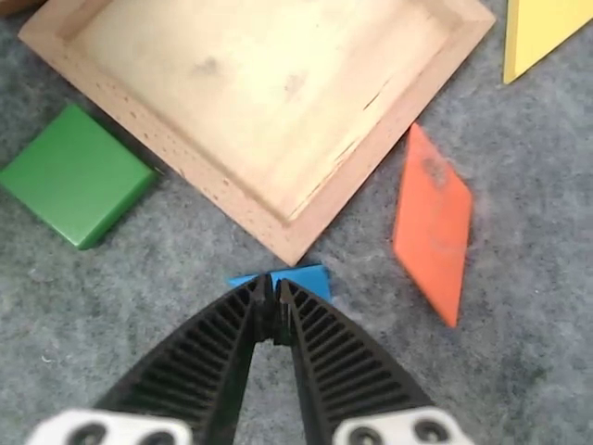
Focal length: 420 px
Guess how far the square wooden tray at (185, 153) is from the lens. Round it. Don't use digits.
six inches
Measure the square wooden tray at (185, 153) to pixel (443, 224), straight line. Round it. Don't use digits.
four inches
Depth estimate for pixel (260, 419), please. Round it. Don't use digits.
six inches
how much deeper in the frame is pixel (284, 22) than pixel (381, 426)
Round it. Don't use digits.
three inches
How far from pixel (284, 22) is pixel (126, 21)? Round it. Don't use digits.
two inches
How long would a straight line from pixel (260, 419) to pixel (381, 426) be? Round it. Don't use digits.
three inches
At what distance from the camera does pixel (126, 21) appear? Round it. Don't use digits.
six inches
